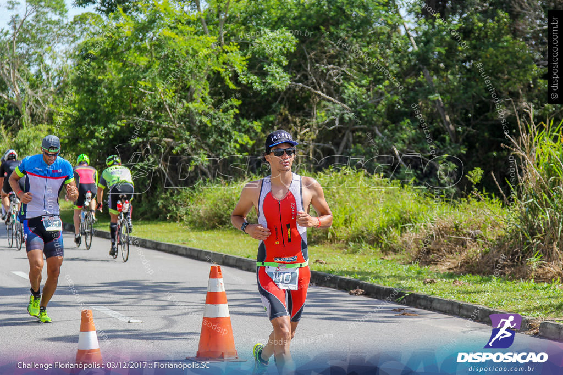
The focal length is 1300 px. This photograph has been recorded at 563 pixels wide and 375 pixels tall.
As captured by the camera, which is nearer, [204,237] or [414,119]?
[204,237]

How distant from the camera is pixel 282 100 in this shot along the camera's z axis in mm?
47437

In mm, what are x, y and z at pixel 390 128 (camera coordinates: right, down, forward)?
(3742, -2017, 44531)

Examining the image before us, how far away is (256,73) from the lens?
4575cm

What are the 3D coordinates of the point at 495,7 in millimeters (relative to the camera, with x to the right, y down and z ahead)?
(7863, -6618, 47812)

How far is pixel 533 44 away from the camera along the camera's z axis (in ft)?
150

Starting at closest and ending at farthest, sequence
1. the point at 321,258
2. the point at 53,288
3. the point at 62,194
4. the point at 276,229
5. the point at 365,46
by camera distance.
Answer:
1. the point at 276,229
2. the point at 53,288
3. the point at 321,258
4. the point at 365,46
5. the point at 62,194

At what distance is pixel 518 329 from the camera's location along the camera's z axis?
1451cm

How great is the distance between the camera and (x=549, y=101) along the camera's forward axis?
43.1 m

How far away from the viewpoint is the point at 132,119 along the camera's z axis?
42.4 metres

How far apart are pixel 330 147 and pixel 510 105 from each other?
6527 mm

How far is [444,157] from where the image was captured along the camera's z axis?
44.9 m

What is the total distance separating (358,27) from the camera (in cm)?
4484

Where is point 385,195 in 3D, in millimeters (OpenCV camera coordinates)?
(2617, 193, 32625)

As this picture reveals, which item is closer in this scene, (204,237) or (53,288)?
(53,288)

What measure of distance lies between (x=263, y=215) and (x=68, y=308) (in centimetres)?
706

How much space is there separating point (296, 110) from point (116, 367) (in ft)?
124

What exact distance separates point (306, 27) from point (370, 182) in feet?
41.7

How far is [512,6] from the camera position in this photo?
4706cm

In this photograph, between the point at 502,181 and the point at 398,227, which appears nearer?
the point at 398,227

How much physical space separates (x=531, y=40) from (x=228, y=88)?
10.8 meters

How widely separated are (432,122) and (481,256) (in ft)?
84.1

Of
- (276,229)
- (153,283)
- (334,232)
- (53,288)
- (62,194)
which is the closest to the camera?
(276,229)
